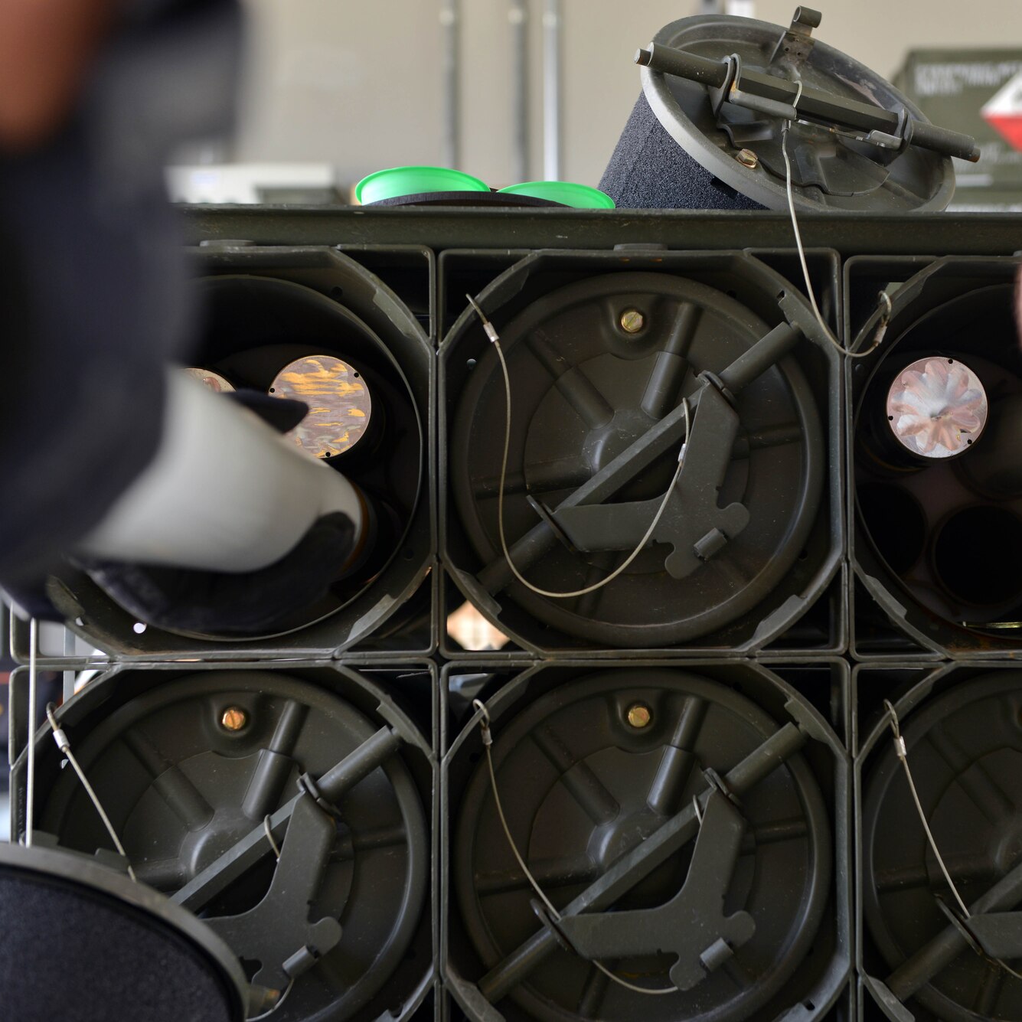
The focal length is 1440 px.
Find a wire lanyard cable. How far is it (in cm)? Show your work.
Location: (502, 479)
Opposite edges: (470, 295), (612, 580)
Size in pixels = sqrt((612 - 470)^2 + (580 - 295)^2) = 318 px
Actual size: about 17.8 cm
Depth = focal length * actual size / size in pixels = 1440 * 17.8 / 318 = 80.6 cm
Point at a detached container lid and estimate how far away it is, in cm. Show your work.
Location: (807, 136)
Opposite edges: (641, 53), (954, 188)
Size in pixels = sqrt((954 - 641)^2 + (188 - 53)^2) = 341 px
Actual size: about 20.8 cm
Depth = focal length * actual size / size in pixels = 1440 * 20.8 / 341 = 87.8 cm
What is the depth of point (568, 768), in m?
0.807
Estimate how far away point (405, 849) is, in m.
0.798
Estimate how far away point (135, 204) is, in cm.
39.3
